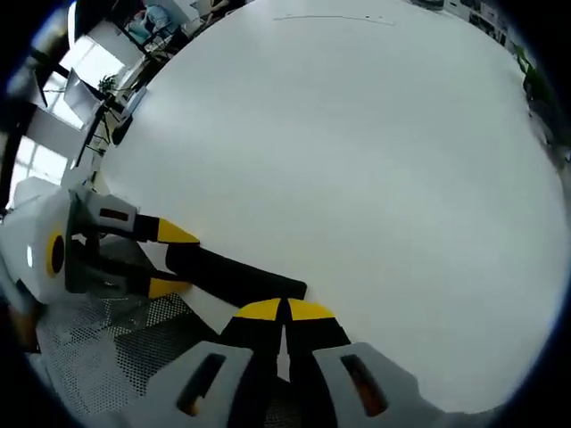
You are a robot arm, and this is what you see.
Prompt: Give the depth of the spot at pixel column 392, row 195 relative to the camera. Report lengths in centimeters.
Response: 13 centimeters.

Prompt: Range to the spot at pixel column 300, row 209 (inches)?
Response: 6 inches.

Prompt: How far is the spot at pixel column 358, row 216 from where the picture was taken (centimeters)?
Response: 14 centimeters.

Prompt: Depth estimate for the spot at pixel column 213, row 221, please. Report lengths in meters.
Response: 0.18 meters.

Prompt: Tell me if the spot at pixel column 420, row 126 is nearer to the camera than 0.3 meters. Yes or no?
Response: Yes.

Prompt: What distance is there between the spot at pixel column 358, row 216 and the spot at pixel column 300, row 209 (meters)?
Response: 0.05 meters.

